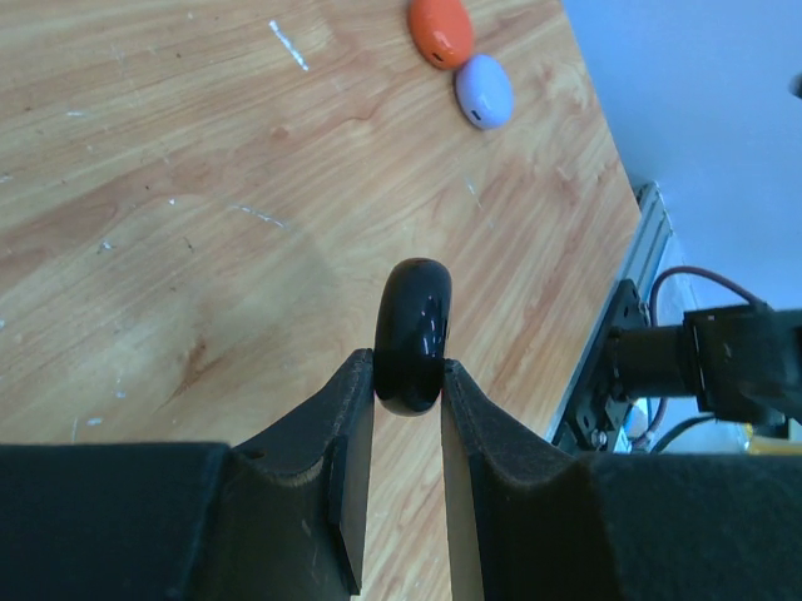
Operator: How far must the jaws travel forward to reach the level of the earbud at (441, 28)? (Unit: inches) Digits only.
Robot: 9.5
Operator: Sideways move to line up with the earbud at (441, 28), please. (Unit: inches) Digits only. Use signs: + is right.
Robot: 0.6
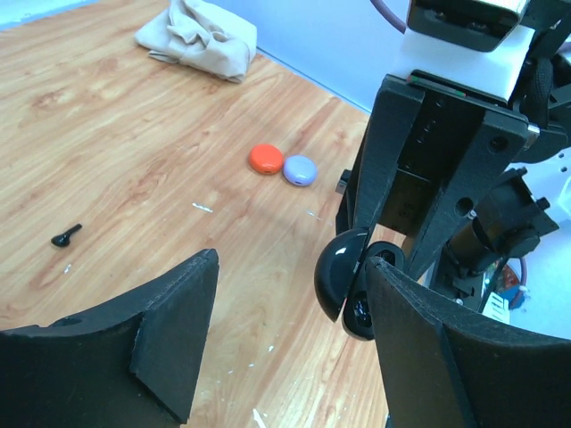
Operator: How far must the jaws travel forward to reach the level of the tiny black earbud at (60, 241)? (Unit: inches) Digits only.
Robot: 4.6
Operator: Sideways move to line up with the tiny black earbud at (60, 241), please. (Unit: inches) Digits only. Use signs: + is right.
Robot: -9.2
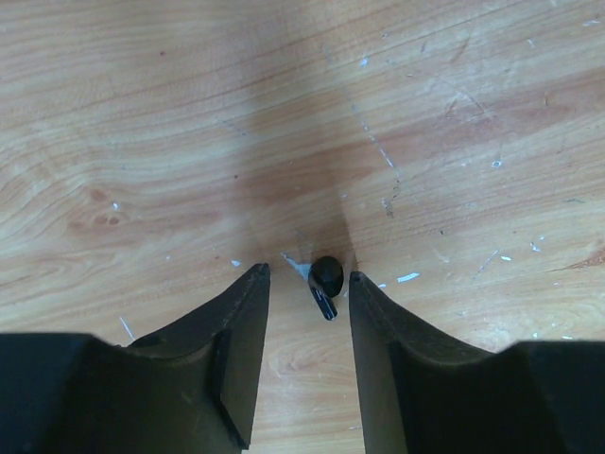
Operator: Sideways move to line up with the small black stemmed earbud, please. (Unit: inches) Digits only. Count right as positive.
Robot: 0.3
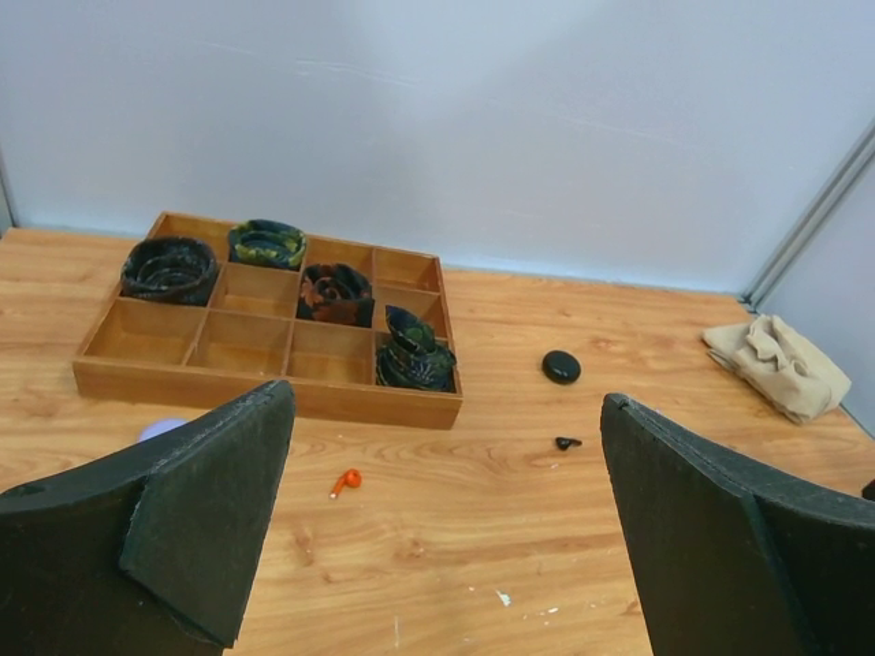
Operator: Sideways move to line up with the orange-red earbud, please. (Unit: inches) Digits only. Count right as positive.
Robot: -3.4
